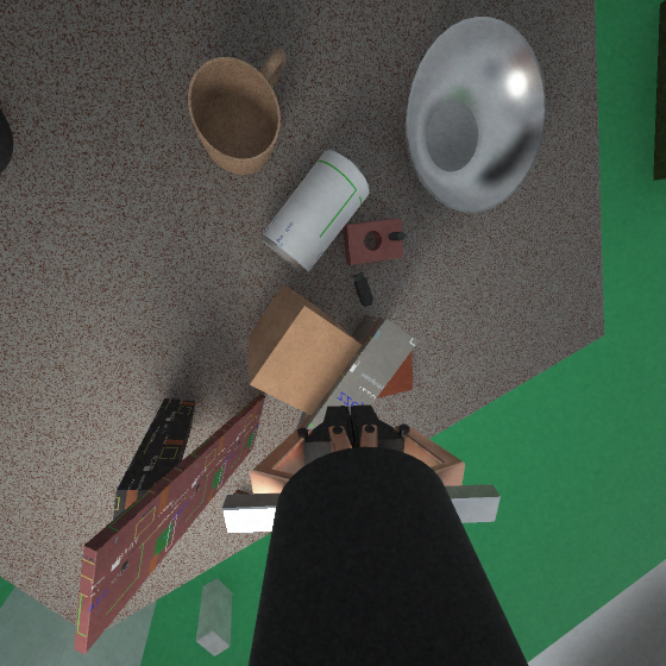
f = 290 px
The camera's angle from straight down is 23 degrees.
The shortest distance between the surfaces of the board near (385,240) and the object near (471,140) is 4.2 centimeters.
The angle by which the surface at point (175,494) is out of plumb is 28 degrees.
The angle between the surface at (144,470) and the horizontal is 90 degrees.
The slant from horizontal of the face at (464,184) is 34 degrees.
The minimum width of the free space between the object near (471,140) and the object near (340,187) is 5.7 centimeters.
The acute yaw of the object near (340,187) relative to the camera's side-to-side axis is 50 degrees.
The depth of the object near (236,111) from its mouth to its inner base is 5.7 centimeters.
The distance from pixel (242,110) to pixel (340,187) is 13.4 centimeters.
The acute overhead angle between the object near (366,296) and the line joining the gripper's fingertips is 70 degrees.
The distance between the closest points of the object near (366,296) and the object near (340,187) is 6.3 centimeters.
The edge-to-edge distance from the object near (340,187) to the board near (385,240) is 0.9 centimeters.
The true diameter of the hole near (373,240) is 2.5 centimeters.
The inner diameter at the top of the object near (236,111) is 7.4 centimeters.
